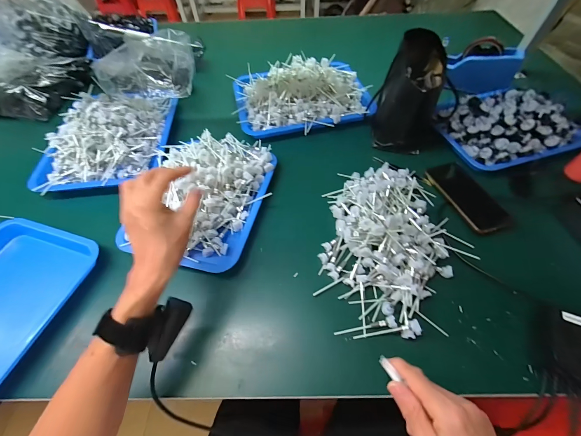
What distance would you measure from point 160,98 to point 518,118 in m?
0.819

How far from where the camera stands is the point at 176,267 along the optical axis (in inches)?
11.29

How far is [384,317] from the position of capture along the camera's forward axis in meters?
0.376

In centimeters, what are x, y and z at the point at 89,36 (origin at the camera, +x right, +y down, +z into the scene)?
(-54.4, -49.0, 68.6)

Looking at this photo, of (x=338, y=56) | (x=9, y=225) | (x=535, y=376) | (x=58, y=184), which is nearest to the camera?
(x=535, y=376)

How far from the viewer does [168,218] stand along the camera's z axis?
283 millimetres

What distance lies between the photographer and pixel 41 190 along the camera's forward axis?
0.505 meters

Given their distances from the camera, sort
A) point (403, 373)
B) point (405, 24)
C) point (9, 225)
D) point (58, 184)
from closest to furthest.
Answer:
point (403, 373) → point (9, 225) → point (58, 184) → point (405, 24)

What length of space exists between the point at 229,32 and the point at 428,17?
1450 mm

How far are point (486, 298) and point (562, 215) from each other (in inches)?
9.22

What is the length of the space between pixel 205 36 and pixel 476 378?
2506 millimetres

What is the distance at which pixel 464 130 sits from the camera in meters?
0.545

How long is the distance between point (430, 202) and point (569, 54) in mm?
1881

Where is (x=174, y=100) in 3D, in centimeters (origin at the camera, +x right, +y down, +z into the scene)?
(-30.5, -30.9, 66.5)

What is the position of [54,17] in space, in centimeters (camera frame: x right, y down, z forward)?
(-76.2, -64.6, 81.8)

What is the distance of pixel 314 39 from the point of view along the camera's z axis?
6.286 ft

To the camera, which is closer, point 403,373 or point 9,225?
point 403,373

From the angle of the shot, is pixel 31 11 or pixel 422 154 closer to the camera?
pixel 422 154

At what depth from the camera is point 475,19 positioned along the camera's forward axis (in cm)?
110.4

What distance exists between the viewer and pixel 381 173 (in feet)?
1.592

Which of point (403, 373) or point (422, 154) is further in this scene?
point (422, 154)

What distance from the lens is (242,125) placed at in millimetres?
598

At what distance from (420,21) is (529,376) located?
156.6 cm
